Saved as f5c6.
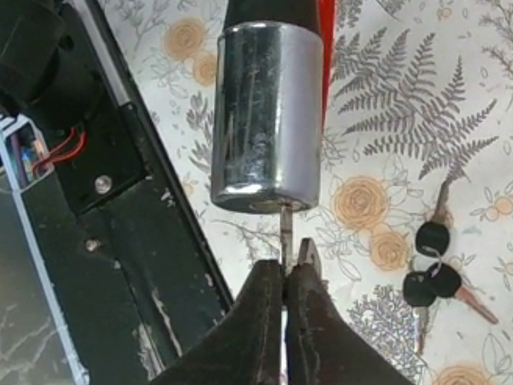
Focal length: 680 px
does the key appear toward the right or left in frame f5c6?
right
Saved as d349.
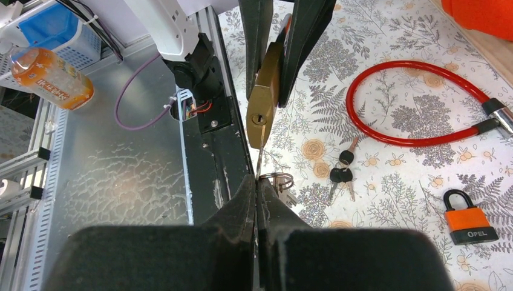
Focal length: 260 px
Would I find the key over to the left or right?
right
